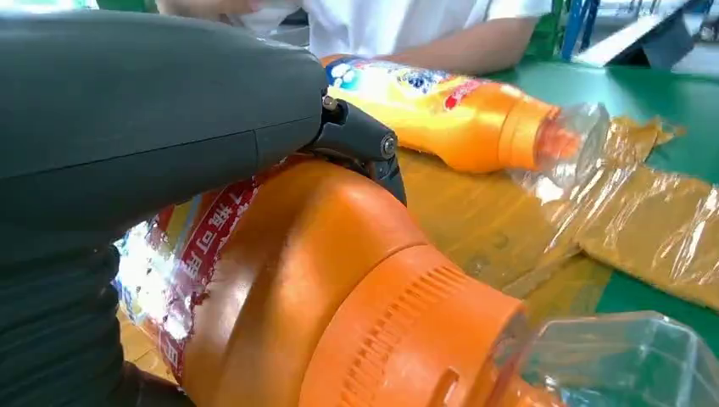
(1) Camera distance of the spot at pixel [535, 288]? I need it in cm. Return JSON.
Solution: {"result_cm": 22}
(2) How far is the spot at pixel [668, 219] from where the picture was taken? I need it in cm. Return JSON.
Solution: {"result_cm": 24}
(3) What depth would a depth sensor at the camera report for the spot at pixel [701, 215]? I need it in cm. Return JSON.
Solution: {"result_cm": 24}
(4) Give me the range from the camera to the spot at pixel [679, 219]. I need it in cm. Return JSON.
Solution: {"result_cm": 24}
(5) Please report the distance between the lens and the spot at pixel [504, 109]. I need it in cm. Return JSON.
Solution: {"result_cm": 29}
